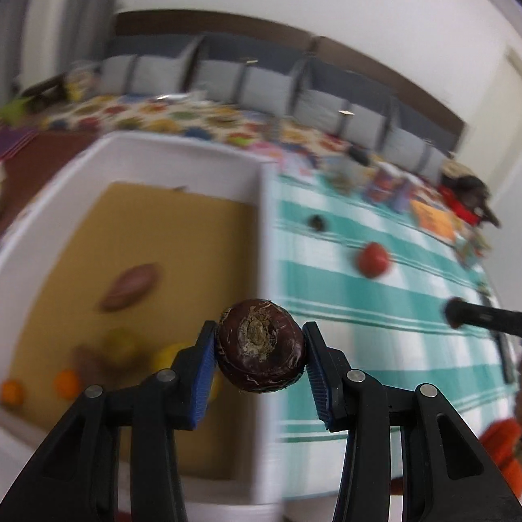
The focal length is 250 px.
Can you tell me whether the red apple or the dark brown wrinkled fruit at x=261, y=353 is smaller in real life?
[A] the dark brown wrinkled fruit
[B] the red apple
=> [A] the dark brown wrinkled fruit
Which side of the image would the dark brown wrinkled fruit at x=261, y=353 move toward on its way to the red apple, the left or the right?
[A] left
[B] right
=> [B] right
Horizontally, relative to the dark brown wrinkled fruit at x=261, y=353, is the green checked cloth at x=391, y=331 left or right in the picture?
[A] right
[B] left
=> [A] right
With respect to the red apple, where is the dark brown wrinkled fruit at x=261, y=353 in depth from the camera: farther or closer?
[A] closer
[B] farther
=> [A] closer
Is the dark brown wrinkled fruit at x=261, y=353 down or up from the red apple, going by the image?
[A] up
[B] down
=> [B] down
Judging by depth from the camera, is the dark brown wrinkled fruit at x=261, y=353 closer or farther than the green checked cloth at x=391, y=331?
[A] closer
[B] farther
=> [A] closer
